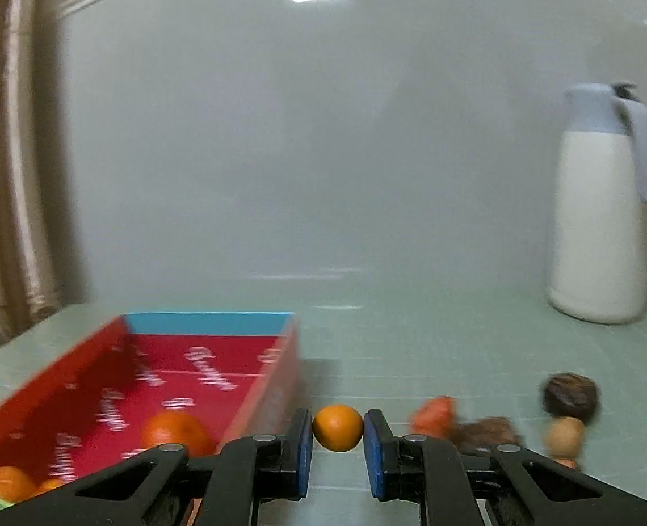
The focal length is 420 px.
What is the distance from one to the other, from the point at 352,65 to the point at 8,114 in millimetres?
572

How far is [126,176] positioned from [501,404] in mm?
615

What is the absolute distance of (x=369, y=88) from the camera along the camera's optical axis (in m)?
0.530

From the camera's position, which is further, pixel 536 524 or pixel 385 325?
pixel 385 325

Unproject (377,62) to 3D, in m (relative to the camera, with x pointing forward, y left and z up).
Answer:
(0.521, -0.068, 0.269)

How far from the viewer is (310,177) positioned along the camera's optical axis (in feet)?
1.873

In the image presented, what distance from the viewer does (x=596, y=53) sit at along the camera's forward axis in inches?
17.73

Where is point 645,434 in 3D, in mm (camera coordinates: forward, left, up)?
(218, -229, -113)

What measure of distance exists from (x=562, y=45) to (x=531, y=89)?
90 mm

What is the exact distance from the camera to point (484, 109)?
50.6 centimetres

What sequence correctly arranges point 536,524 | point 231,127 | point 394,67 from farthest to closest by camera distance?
point 231,127 > point 394,67 > point 536,524

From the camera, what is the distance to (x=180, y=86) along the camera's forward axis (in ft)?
1.893

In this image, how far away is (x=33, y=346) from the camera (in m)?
0.453

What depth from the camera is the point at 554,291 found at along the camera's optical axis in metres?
0.454

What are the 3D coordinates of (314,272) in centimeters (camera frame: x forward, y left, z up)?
(59.8, 1.2, -1.3)

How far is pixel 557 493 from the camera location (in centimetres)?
6.9

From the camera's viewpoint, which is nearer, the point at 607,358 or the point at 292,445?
the point at 292,445

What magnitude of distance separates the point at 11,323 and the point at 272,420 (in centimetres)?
61.0

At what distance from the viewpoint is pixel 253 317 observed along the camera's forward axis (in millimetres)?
346

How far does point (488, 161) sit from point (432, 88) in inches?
4.74

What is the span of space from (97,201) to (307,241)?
37.2cm

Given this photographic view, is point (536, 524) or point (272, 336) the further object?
point (272, 336)

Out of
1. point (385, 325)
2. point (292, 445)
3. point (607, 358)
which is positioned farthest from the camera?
point (385, 325)
